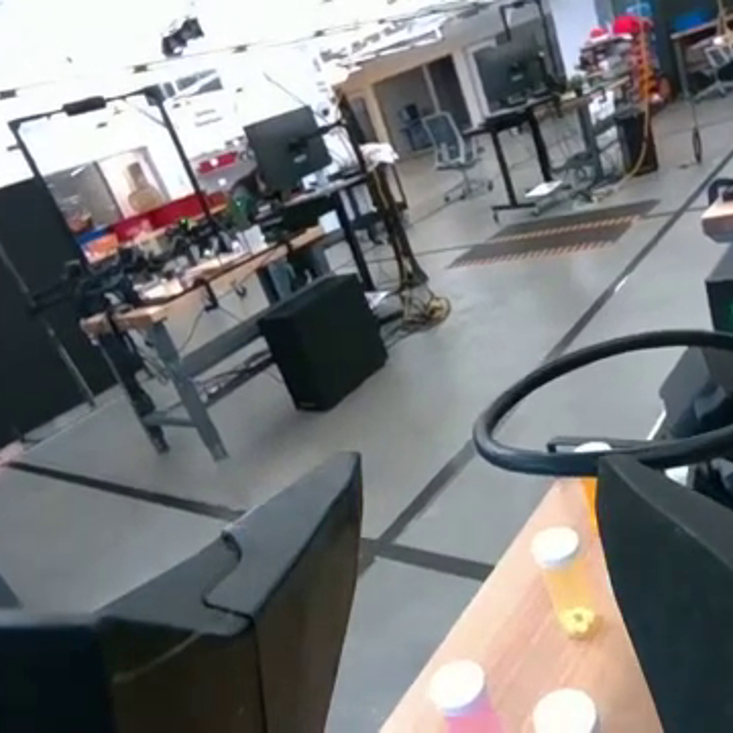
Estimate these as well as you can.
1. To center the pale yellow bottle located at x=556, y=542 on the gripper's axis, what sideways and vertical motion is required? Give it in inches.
right 2.4 and down 6.4
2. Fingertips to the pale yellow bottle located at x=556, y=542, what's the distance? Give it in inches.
11.1
